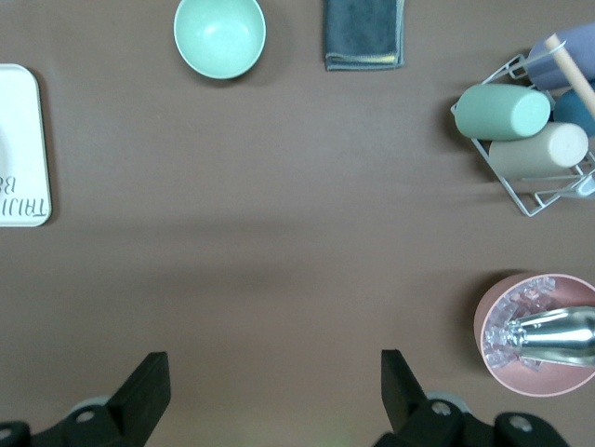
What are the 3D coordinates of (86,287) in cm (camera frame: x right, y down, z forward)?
(-38.3, 11.2, 64.3)

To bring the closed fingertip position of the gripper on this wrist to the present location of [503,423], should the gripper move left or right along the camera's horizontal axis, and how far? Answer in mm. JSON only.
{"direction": "right", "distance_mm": 66}

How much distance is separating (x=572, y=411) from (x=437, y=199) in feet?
1.532

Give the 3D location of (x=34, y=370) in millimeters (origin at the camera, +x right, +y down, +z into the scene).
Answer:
(-497, 272, 669)

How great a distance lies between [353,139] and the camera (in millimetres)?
592

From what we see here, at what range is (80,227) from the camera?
0.626m

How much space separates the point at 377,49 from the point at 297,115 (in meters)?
0.162

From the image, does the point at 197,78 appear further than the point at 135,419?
Yes

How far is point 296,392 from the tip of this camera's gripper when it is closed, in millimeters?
556

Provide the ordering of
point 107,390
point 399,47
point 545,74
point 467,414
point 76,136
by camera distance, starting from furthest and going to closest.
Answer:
point 107,390 → point 76,136 → point 399,47 → point 545,74 → point 467,414

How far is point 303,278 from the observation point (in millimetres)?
629

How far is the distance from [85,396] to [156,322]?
0.684 feet

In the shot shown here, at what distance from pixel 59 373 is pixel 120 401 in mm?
716

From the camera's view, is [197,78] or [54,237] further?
[54,237]

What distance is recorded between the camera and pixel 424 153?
592mm

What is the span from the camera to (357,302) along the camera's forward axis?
63.3 cm

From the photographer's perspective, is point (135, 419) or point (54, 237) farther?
point (54, 237)

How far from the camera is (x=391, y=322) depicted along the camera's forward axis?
0.637m

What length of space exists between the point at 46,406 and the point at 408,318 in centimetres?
69.9

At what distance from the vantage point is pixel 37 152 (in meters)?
0.605

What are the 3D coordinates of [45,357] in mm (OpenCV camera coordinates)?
(-475, 246, 665)

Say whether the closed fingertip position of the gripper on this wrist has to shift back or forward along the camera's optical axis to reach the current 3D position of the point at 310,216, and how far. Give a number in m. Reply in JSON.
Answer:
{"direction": "forward", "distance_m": 0.449}

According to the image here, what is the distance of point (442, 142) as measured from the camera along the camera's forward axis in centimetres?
58.8

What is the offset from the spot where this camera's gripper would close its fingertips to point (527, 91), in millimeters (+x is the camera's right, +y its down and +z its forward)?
(288, -222, 270)

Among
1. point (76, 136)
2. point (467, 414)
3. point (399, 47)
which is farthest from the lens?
point (76, 136)

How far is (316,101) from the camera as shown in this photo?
0.584 m

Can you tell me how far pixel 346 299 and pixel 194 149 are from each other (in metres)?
0.365
